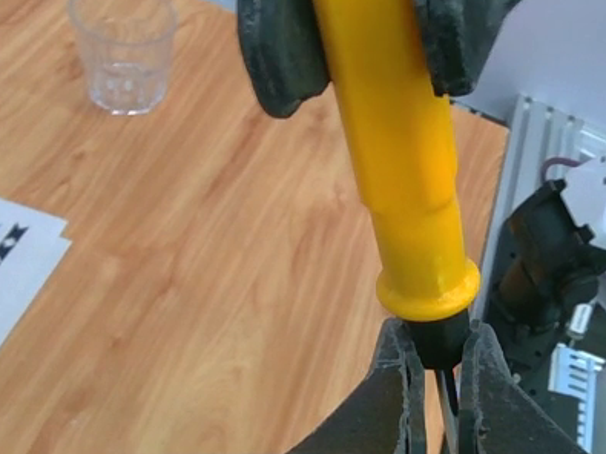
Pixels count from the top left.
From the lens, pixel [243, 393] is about 51.9 cm away.
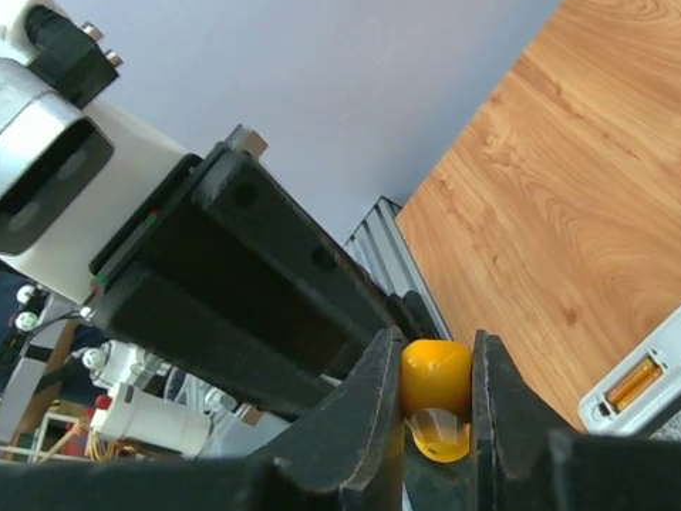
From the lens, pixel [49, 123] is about 15.8 cm away.
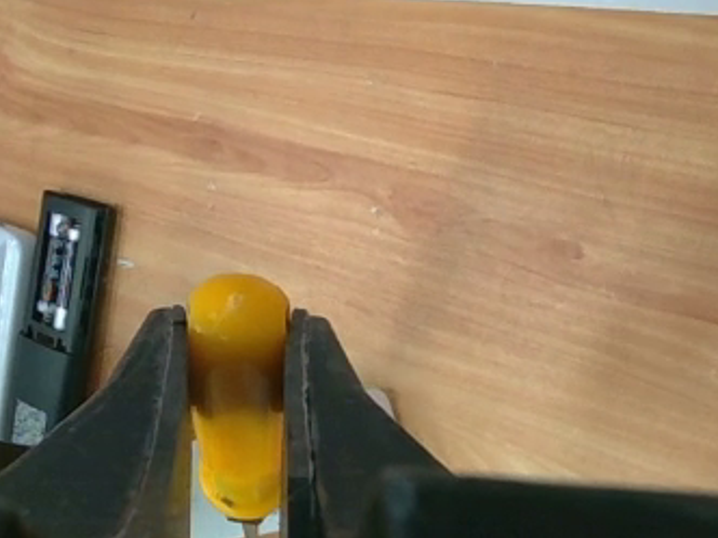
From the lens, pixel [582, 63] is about 26.4 cm away.
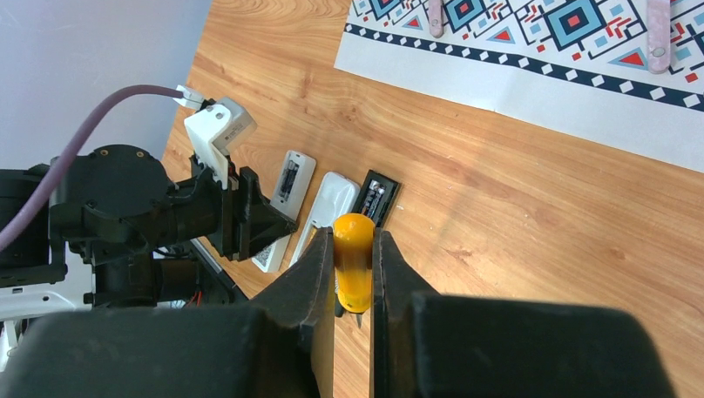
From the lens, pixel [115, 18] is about 60.9 cm away.
